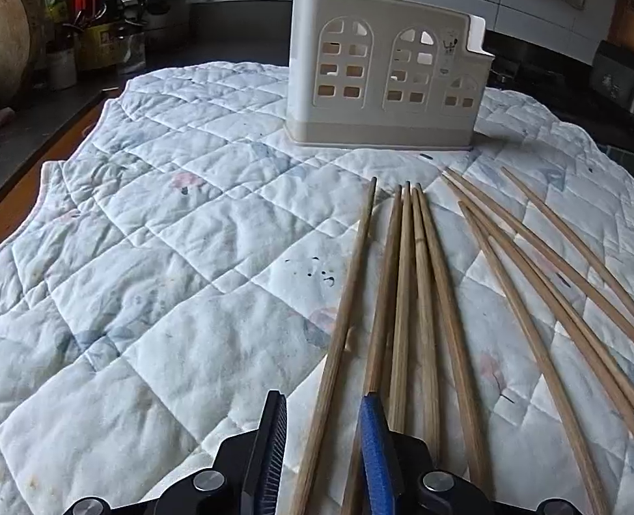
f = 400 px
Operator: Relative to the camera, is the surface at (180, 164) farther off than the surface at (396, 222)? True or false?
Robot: True
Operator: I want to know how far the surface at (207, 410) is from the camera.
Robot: About 15.0 centimetres
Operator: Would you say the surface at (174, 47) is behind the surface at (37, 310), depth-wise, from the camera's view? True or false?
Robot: True
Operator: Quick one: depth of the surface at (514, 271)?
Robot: About 23.5 centimetres
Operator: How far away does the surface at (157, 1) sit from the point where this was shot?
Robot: About 71.9 centimetres
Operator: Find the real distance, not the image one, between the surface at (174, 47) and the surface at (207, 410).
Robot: About 102.6 centimetres
